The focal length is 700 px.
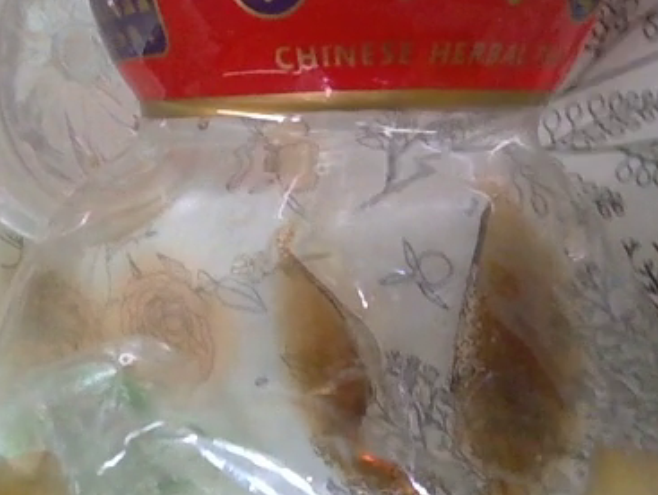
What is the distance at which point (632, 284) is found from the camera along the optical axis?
0.097 metres

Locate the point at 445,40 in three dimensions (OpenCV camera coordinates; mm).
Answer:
(11, -20, 69)

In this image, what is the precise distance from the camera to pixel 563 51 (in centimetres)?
7.4

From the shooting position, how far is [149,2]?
70 millimetres

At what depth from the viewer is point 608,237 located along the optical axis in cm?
9.7

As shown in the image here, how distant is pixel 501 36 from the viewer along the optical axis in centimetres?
7.0

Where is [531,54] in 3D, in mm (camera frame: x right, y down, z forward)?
(21, -20, 72)

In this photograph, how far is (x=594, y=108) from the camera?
0.097m

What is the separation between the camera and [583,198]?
0.098 m

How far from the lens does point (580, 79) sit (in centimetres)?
9.7

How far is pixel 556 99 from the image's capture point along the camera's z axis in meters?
0.099

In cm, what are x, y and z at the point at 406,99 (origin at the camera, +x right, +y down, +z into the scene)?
(0.8, -1.5, 7.1)
